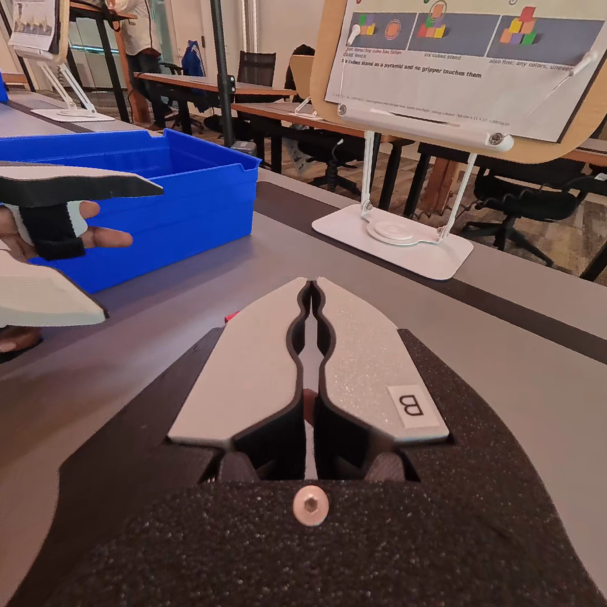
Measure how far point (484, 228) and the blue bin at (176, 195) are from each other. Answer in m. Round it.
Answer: Straight line: 2.12 m.
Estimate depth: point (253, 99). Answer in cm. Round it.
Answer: 234 cm, roughly.
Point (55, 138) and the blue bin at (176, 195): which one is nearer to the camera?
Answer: The blue bin at (176, 195).
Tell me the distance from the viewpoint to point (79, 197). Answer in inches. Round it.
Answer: 8 in from the camera.
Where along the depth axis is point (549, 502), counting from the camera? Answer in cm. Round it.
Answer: I'd say 5 cm.
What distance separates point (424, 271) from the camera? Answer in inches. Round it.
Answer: Estimated at 15 in.
